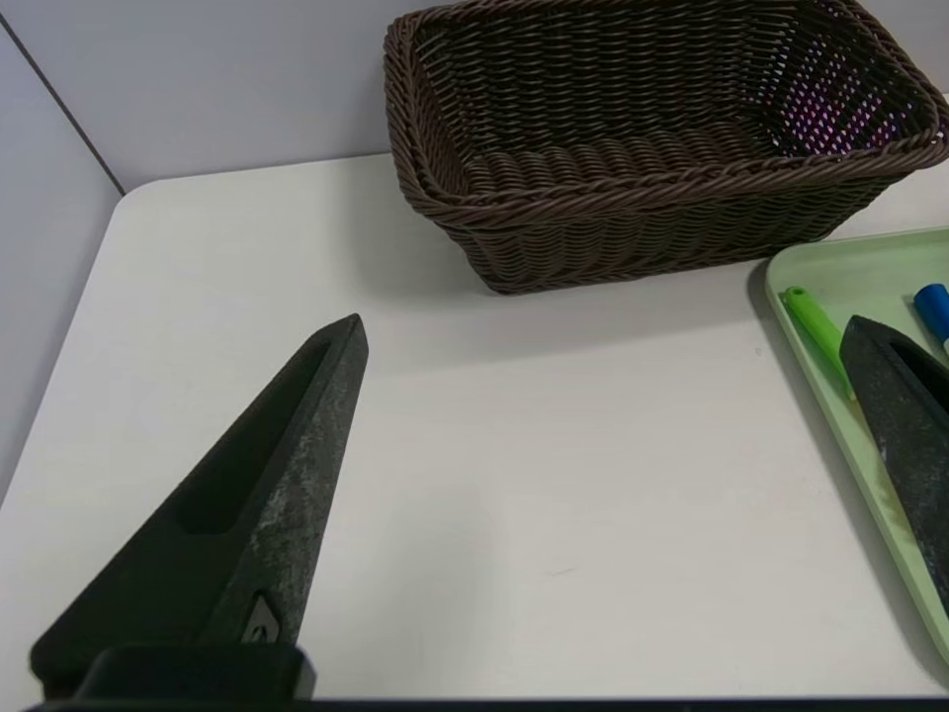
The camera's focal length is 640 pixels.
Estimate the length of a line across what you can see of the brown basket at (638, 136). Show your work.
Real span ≈ 29.4 cm
Edge pixels: (395, 158), (937, 91)
Apparent span = √((937 - 395)² + (158 - 91)²) = 546 px
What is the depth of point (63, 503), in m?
0.33
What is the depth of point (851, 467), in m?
0.32
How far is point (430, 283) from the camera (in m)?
0.41
